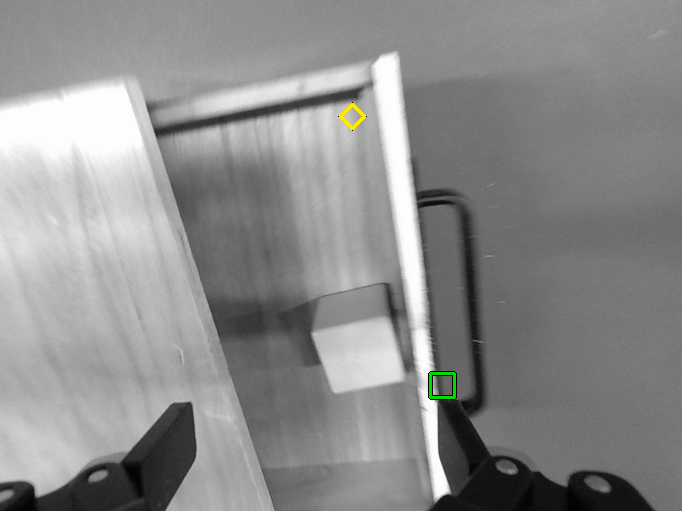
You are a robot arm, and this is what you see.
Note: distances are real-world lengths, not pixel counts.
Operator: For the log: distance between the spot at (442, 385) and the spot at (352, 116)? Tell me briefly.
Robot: It comes to 333 mm.
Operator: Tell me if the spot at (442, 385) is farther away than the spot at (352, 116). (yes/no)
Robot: Yes.
